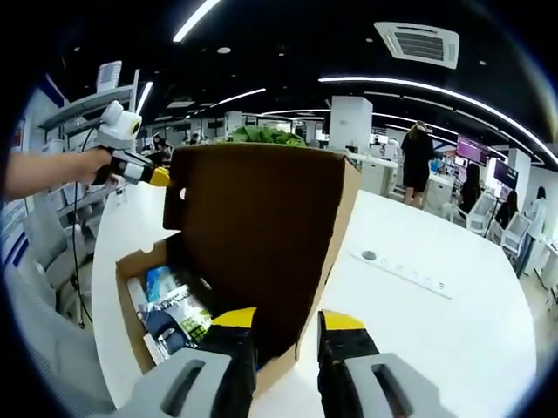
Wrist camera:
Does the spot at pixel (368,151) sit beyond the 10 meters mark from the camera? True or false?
False.

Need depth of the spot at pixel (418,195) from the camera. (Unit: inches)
86.1 inches.

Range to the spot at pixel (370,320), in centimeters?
25.8 centimeters.

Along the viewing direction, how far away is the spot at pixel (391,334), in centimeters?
22.7 centimeters.

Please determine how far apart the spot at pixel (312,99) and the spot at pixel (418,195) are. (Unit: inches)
185.6 inches.

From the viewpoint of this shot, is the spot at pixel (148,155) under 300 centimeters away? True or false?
True.

